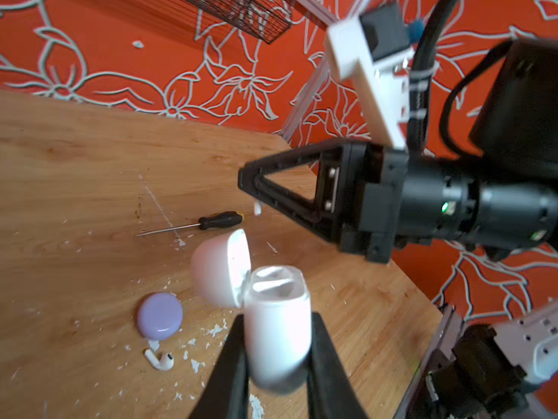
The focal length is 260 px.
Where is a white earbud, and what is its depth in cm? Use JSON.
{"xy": [165, 362], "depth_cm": 27.9}
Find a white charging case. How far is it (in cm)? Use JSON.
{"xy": [265, 298], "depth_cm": 7.4}
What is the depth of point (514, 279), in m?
0.609
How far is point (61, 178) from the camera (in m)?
0.380
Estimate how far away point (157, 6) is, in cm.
53.2
